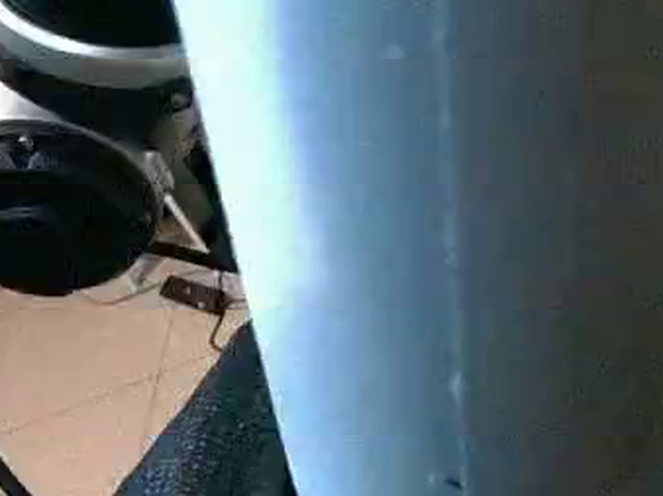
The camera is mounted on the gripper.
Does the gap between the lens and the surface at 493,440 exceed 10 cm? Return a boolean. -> false
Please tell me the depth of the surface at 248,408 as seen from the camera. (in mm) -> 78 mm
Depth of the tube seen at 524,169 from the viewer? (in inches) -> 1.7 in
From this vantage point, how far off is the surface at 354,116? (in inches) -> 1.7 in
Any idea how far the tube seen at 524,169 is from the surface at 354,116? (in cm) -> 1.0 cm
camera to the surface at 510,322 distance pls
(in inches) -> 1.9 in
